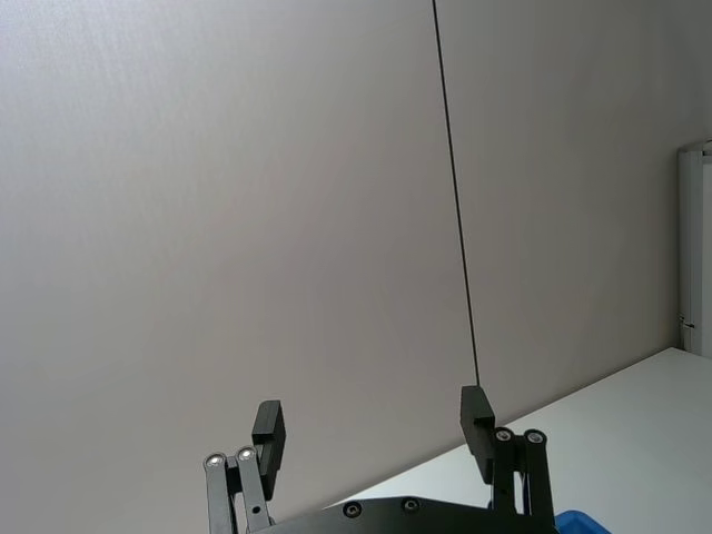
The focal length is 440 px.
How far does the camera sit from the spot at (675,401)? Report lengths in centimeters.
64.9 centimeters

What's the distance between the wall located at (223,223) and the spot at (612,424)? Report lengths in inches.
23.6 inches

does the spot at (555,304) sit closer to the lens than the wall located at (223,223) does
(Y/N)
N

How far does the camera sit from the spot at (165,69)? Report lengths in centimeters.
43.8 centimeters

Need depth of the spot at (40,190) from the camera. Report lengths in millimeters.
412 millimeters

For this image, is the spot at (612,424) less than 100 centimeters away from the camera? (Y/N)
Y

